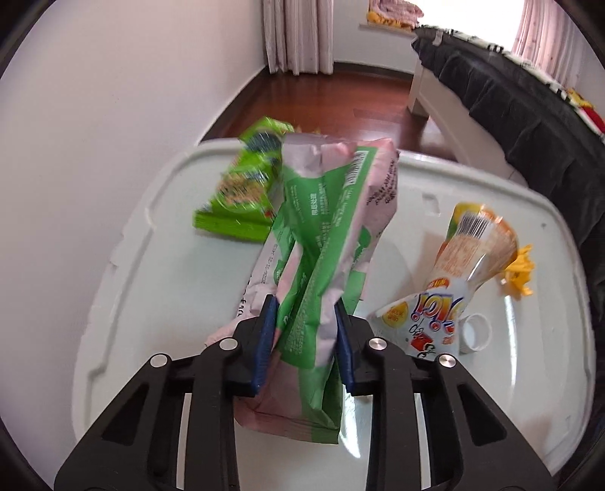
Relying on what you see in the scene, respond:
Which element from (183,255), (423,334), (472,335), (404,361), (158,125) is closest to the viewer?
(404,361)

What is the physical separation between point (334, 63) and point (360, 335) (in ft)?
6.239

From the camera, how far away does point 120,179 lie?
41.0 cm

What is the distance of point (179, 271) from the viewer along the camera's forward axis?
0.181 metres

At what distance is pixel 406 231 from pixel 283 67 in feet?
5.589

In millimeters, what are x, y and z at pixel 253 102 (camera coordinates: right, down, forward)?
(-283, -806, 1116)

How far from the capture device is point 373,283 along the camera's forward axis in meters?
0.175

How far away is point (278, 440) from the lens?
114mm

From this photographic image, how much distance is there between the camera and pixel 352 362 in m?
0.071

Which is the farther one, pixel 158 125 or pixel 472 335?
pixel 158 125

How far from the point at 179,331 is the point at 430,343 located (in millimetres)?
178

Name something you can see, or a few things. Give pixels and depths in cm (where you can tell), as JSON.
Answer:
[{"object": "orange-and-white spouted pouch", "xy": [453, 272], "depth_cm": 12.6}, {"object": "crumpled pink-and-green wrapper", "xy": [321, 234]}, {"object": "green snack bag", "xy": [242, 185], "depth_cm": 17.9}, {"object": "white worktop", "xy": [170, 234], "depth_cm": 20.1}]

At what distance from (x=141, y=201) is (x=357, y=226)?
24.6cm

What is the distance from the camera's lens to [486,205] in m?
0.219

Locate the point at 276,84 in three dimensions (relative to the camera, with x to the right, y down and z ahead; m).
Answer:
(-0.186, -1.076, 1.276)

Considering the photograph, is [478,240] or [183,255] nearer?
[478,240]

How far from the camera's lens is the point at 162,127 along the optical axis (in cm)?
52.5

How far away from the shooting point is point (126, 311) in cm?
15.8
